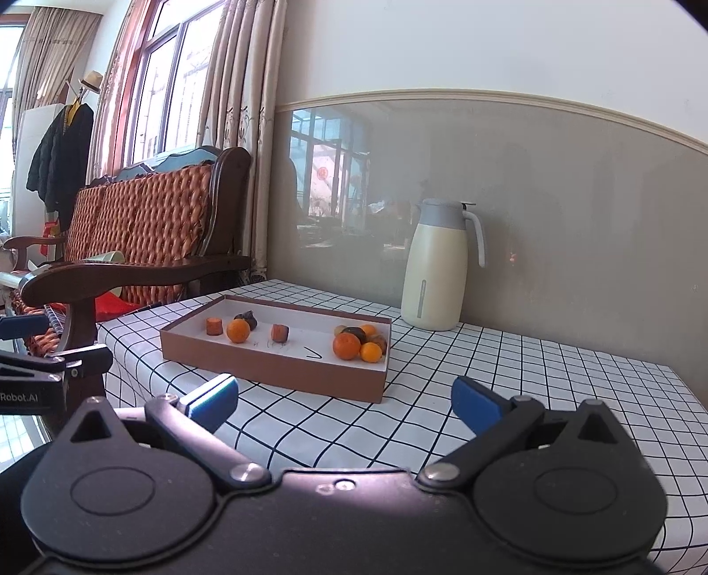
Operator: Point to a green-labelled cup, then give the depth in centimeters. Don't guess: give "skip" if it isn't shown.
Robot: skip
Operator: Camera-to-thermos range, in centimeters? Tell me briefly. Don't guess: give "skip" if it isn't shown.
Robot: Somewhere near 64.9 centimeters.
